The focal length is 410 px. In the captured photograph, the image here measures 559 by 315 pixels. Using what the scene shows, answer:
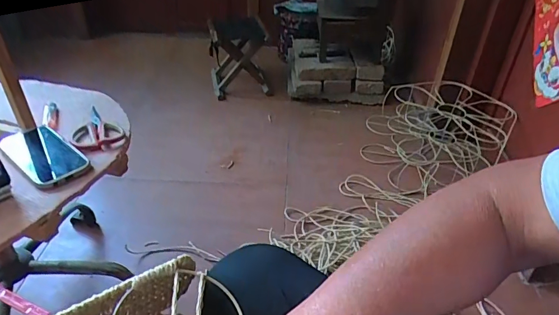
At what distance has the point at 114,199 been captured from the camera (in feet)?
3.58

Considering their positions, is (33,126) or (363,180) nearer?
(33,126)

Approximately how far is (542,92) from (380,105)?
558mm

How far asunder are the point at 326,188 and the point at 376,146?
28.1 cm

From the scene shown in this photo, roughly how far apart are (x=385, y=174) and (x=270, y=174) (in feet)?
1.16

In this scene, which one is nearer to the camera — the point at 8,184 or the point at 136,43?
the point at 8,184

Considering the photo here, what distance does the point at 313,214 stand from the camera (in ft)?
3.64

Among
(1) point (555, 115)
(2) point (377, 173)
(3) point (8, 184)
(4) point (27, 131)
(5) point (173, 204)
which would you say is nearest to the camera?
(3) point (8, 184)

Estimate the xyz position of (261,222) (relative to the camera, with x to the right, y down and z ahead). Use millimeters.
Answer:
(-52, 185, 1169)

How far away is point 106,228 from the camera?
3.409 ft

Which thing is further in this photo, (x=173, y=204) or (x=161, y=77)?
(x=161, y=77)

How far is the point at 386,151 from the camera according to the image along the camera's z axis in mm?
1360

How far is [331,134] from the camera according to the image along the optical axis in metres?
1.43

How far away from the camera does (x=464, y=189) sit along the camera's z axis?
33.6 centimetres

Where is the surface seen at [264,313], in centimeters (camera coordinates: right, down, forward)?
(-1.4, 14.4, 37.6)

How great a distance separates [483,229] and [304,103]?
47.83 inches

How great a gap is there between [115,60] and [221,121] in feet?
1.84

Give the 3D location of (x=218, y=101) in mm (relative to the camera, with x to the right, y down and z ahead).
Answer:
(-219, -199, 1457)

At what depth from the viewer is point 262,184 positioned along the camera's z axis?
4.064 feet

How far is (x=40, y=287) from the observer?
0.89m

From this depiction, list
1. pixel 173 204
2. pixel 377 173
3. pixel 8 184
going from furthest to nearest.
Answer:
pixel 377 173, pixel 173 204, pixel 8 184

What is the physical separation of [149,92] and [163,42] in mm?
275

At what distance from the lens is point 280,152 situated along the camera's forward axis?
1.32 meters
